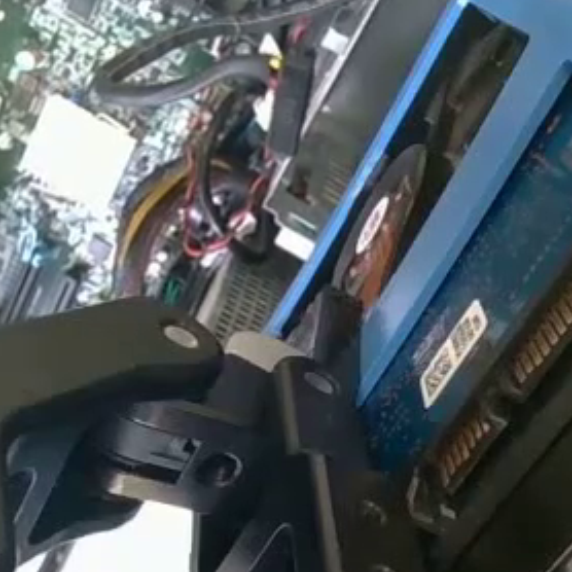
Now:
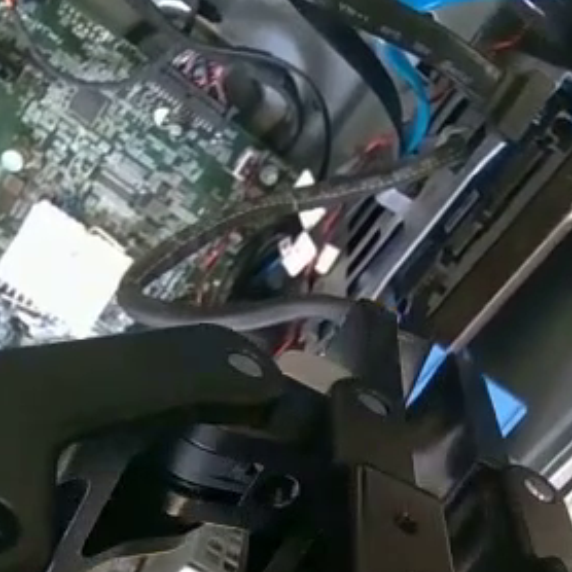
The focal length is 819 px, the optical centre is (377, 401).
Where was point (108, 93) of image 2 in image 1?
out of view
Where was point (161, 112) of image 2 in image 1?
[144, 3]
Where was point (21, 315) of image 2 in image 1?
[49, 201]
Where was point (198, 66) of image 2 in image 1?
out of view
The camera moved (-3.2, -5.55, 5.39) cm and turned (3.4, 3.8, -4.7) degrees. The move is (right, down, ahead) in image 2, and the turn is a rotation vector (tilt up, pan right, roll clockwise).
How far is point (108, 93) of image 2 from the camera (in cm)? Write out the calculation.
In image 1: out of view, so can't triangulate
Depth by eye ≈ 32.1 cm
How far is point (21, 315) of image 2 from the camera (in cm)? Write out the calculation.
In image 1: (49, 201)
Lens distortion: small
Without the rotation = (49, 201) rotated by (-3.4, -3.8, 4.7) degrees = (5, 218)
Disparity in y = 218 − 315 = -97 px
Pixels from centre = 218 − 401 = -183 px
Depth = (focal length × move down − pixels from centre × move ahead) / disparity = (819 × (-5.55) − (-183) × 5.39) / (-97) = (-4545.45 − (-986.37)) / (-97) = -3559.08 / (-97) = 36.7 cm
